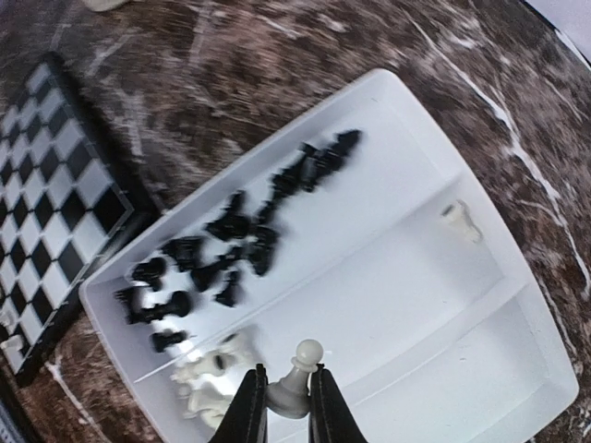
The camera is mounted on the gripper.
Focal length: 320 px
Which one is less deep in the scene, the spot at pixel (409, 135) or the spot at pixel (479, 209)? Reply in plain English. Answer: The spot at pixel (479, 209) is the nearer one.
Quick one: depth of the spot at pixel (343, 149) (centimeters)? Reply in plain English. Answer: Depth: 20.0 cm.
I want to know how far the spot at pixel (120, 397) is from the camera. [centimeters] Reply in plain English. Answer: It's roughly 22.4 cm from the lens.
Checking: how far is the spot at pixel (149, 269) from the spot at pixel (195, 267) (centimeters)? Reply in plain English. Answer: Roughly 3.8 cm.
Guess how far the spot at pixel (149, 269) is from the lens. [centimeters] Reply in plain English. Answer: Looks like 21.8 cm.
